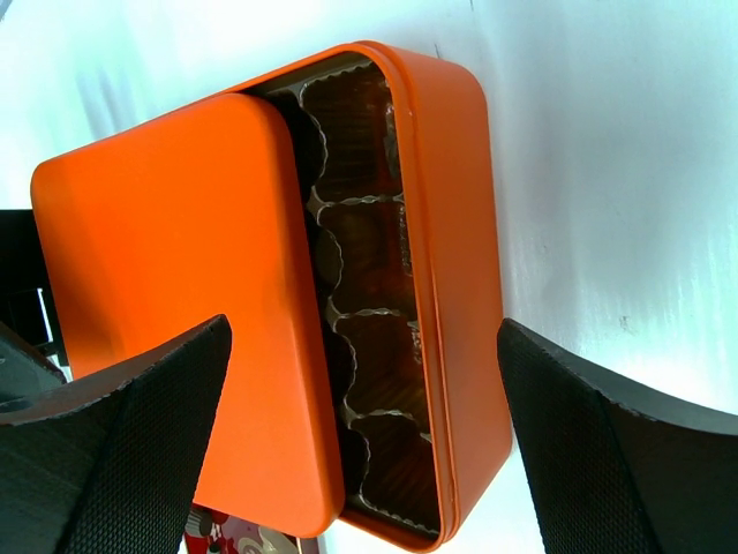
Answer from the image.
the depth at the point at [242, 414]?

Roughly 0.184 m from the viewpoint.

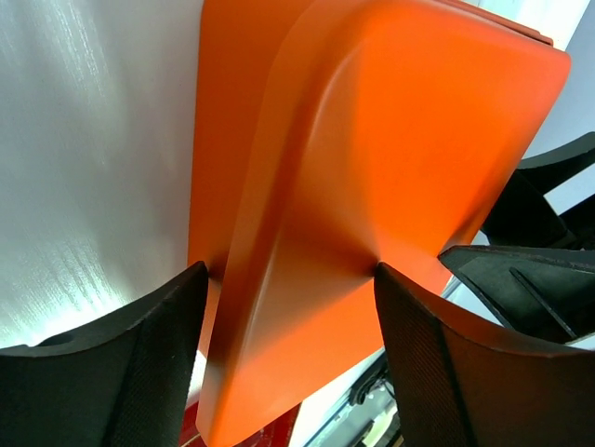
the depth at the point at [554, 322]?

Roughly 0.201 m from the viewpoint.

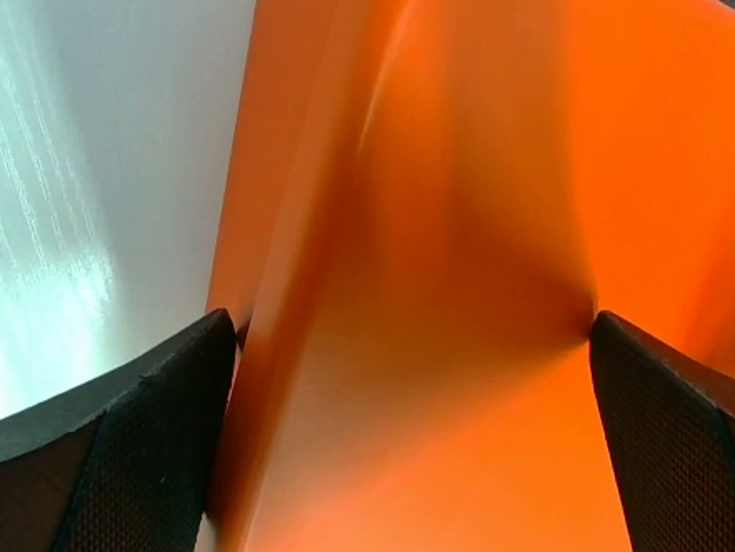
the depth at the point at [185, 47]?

Roughly 0.147 m from the viewpoint.

